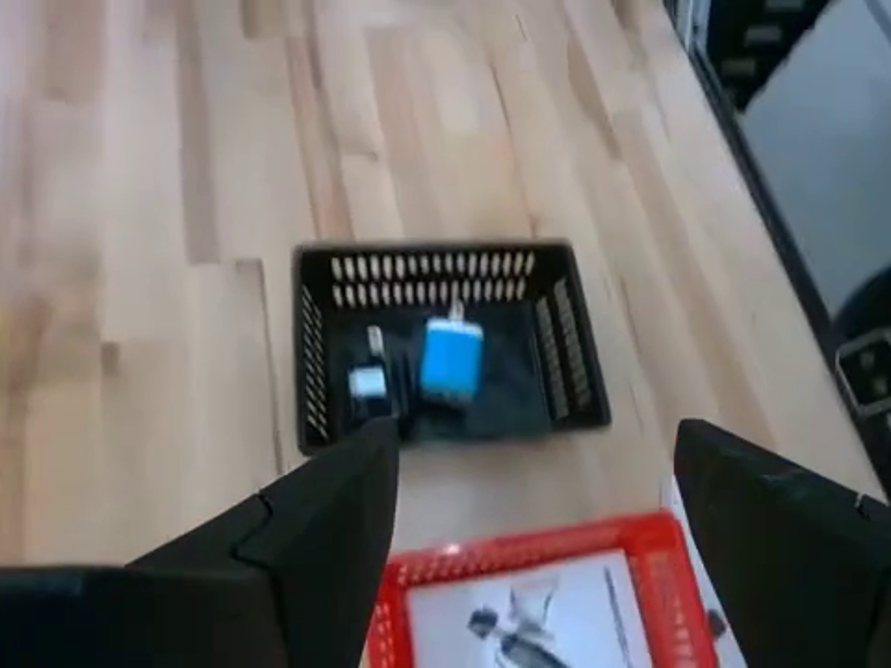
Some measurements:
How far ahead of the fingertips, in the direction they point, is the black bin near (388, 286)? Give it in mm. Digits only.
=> 247
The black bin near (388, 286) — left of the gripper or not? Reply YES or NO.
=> YES
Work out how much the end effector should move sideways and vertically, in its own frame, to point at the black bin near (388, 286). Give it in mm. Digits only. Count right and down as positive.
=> (-68, 36)
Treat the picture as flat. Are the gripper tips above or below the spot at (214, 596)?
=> above
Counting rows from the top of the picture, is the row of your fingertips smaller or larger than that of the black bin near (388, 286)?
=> larger
